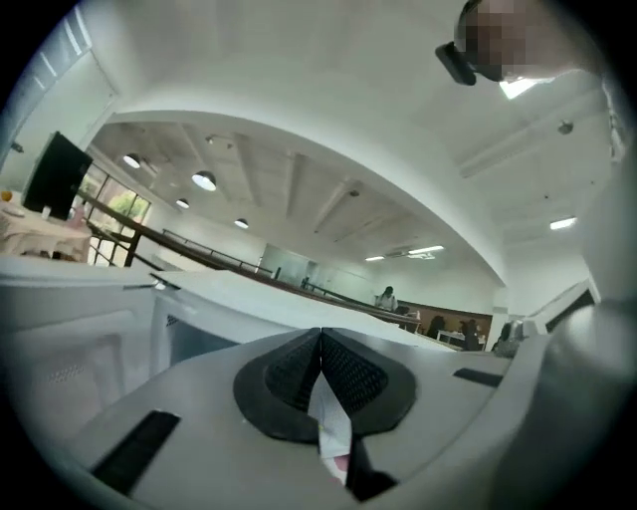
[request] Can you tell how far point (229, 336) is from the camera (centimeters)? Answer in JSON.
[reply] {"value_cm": 12.2}
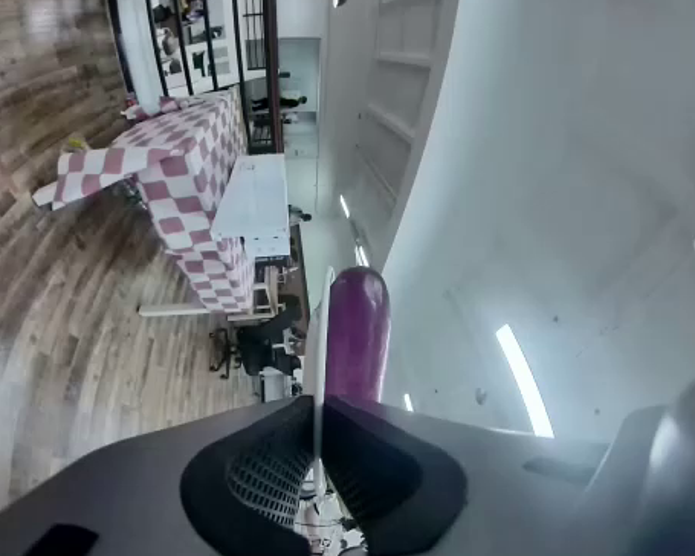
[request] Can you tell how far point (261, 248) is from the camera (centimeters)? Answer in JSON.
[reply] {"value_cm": 119.5}
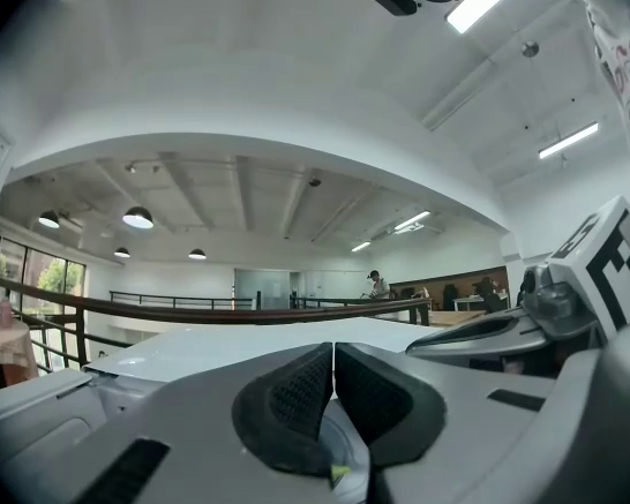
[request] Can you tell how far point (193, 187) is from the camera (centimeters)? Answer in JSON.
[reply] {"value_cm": 383.5}
